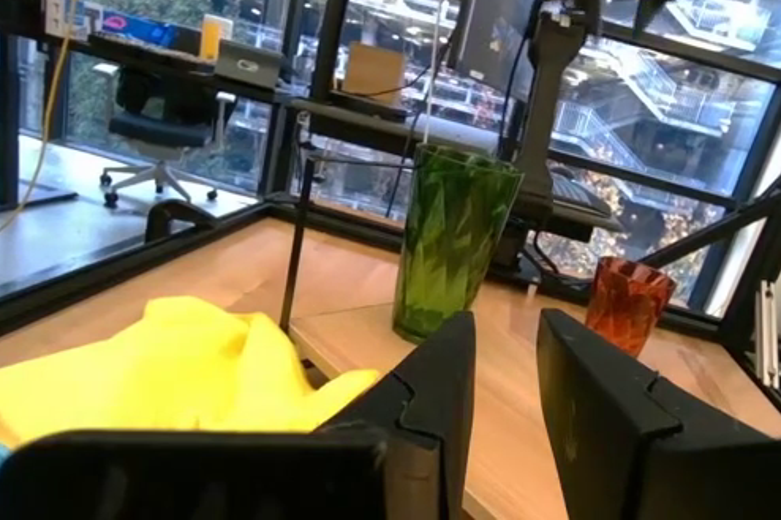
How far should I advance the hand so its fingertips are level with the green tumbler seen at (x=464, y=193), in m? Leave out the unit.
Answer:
0.295
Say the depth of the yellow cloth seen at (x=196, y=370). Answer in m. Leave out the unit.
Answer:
0.330
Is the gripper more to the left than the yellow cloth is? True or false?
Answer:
False.
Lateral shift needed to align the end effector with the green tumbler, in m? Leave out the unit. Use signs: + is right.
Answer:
-0.005
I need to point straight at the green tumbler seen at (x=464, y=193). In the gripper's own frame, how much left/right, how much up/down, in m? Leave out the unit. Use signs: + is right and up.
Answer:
[-0.005, -0.047]
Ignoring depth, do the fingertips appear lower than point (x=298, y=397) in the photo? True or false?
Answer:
False.
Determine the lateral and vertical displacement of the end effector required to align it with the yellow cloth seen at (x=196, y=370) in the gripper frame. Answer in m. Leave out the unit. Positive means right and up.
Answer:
[-0.179, -0.136]
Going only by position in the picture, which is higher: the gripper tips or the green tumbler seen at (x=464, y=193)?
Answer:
The green tumbler seen at (x=464, y=193).
